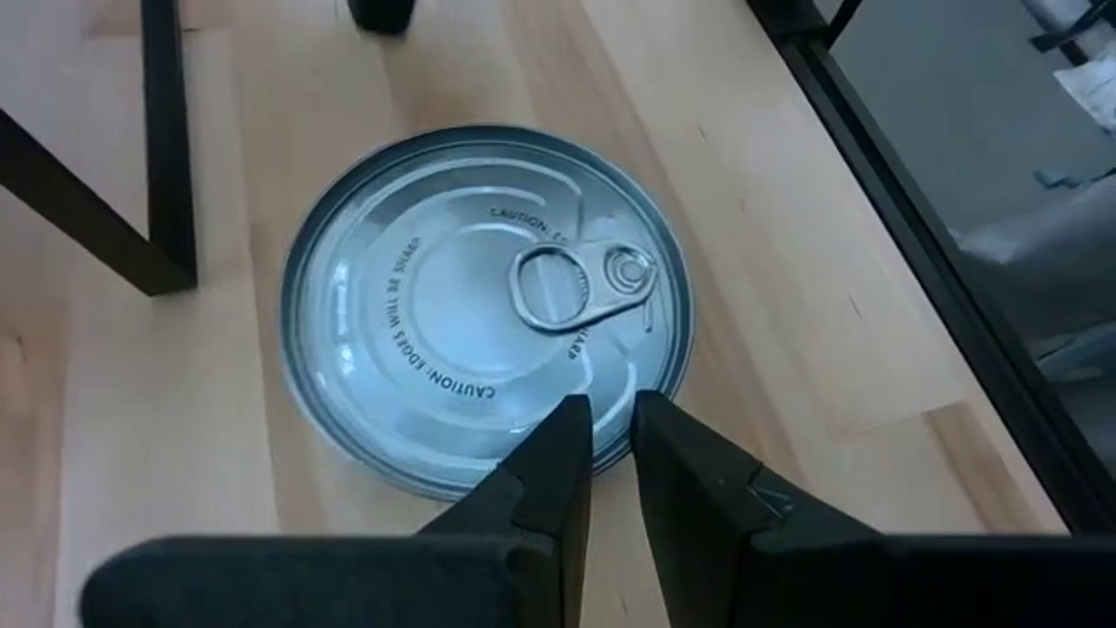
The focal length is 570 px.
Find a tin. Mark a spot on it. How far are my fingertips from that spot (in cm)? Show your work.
Where the fingertips would meet: at (615, 418), depth ≈ 11.0 cm
Tin: at (480, 299), depth ≈ 11.7 cm
Ahead = object depth − fingertip depth = 11.7 − 11.0 = 0.7 cm
Right of the fingertips ≈ -2.7 cm
Down from the fingertips ≈ -2.3 cm
Straight-line distance = √(ahead² + right² + down²) = √(0.7² + (-2.7)² + (-2.3)²) = 3.6 cm
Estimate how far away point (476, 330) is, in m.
0.114
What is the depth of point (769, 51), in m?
0.197
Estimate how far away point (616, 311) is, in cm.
11.9
